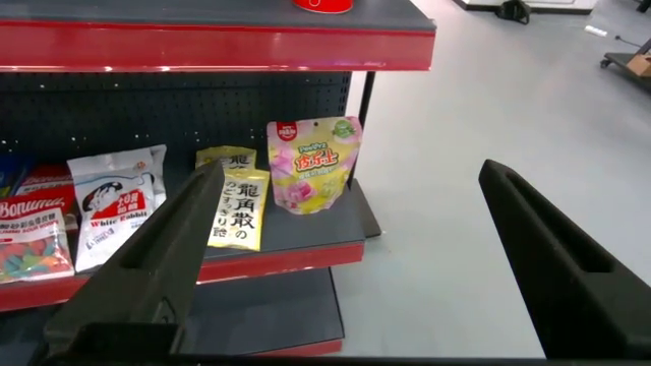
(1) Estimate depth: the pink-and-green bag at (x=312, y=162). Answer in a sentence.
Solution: Measured from the camera, the pink-and-green bag at (x=312, y=162) is 0.62 meters away.
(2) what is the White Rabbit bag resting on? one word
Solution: Shelf
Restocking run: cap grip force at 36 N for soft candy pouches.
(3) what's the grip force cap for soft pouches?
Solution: 36 N
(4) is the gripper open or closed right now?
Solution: The gripper is open.
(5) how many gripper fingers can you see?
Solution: Two fingers
